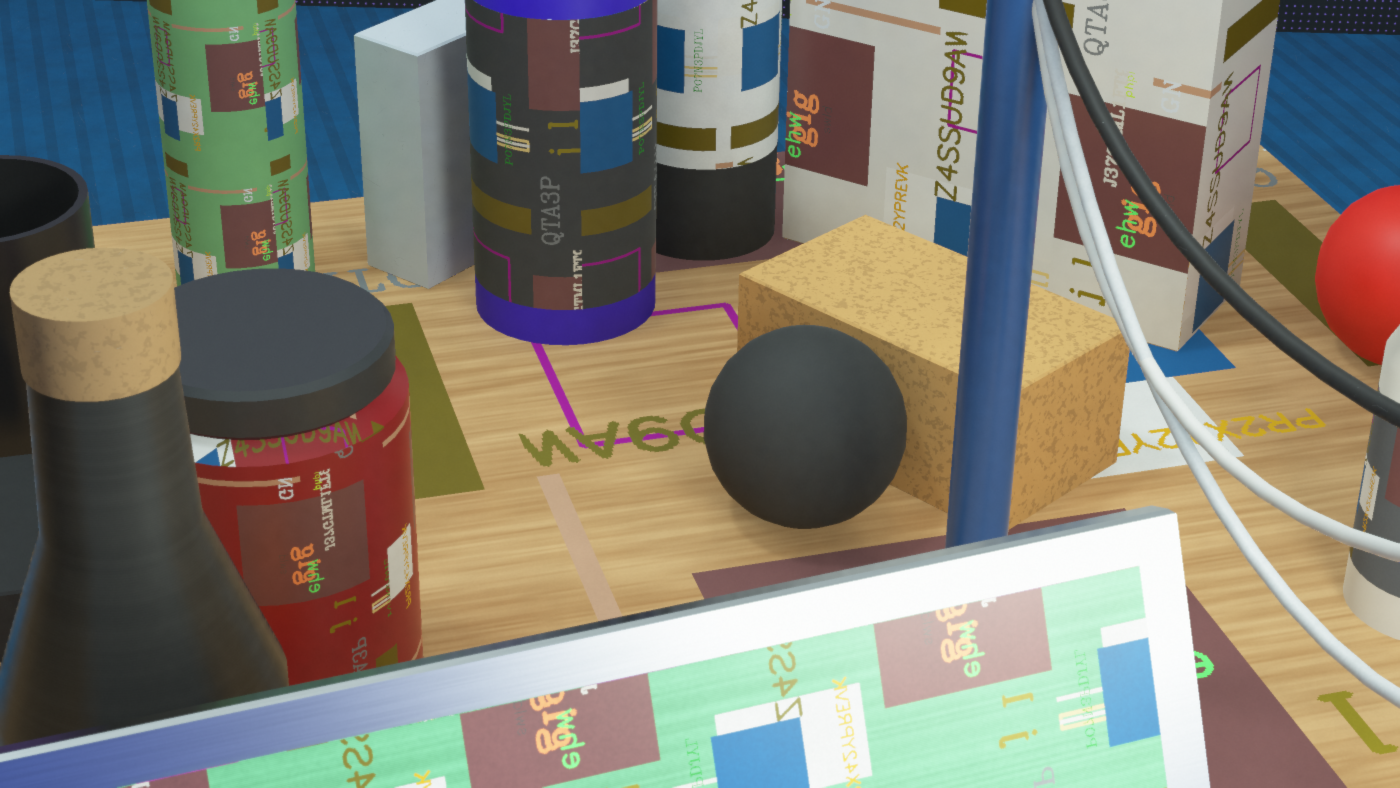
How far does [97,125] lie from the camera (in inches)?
121.31

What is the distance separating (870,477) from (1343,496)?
0.566ft

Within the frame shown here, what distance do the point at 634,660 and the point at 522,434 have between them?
44.9 centimetres

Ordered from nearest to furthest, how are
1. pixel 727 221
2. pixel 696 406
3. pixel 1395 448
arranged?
1. pixel 1395 448
2. pixel 696 406
3. pixel 727 221

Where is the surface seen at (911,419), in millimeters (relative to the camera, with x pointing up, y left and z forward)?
(-8, -70, 818)

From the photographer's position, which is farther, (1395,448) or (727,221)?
(727,221)

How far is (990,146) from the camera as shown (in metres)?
0.643

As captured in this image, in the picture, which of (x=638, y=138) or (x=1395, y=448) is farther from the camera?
(x=638, y=138)

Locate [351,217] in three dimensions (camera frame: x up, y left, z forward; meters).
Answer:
(0.073, 0.143, 1.010)

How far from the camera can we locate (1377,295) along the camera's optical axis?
0.877 meters

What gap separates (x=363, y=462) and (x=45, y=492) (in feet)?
0.633

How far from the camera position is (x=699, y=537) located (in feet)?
2.651

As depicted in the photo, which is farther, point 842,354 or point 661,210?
point 661,210

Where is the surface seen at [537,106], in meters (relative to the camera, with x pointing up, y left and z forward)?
(0.102, 0.058, 0.871)

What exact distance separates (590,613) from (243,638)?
281 millimetres

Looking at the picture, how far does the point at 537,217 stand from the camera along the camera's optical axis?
2.930ft

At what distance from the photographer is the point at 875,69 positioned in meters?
0.939

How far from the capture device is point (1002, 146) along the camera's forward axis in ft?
2.103

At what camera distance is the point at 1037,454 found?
80.9 centimetres

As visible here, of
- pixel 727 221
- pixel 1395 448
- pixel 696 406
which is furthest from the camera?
pixel 727 221

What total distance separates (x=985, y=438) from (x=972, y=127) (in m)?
0.268

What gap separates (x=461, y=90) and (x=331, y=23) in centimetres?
252.1

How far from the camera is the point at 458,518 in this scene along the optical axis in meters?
0.816
